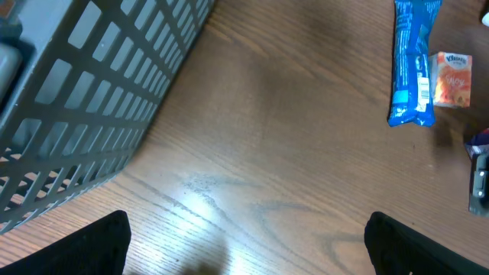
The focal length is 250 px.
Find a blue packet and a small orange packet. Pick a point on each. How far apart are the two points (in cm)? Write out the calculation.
Blue packet: at (412, 69), depth ≈ 34.9 cm
Small orange packet: at (451, 79), depth ≈ 35.1 cm
Gap in the image plane ≈ 5.8 cm
Depth gap = 35.1 - 34.9 = 0.2 cm
Straight-line distance = √(gap in the image plane² + depth gap²) = √(5.8² + 0.2²) = 5.8 cm
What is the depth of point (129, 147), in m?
0.317
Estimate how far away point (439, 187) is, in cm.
37.4
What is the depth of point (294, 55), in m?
0.375
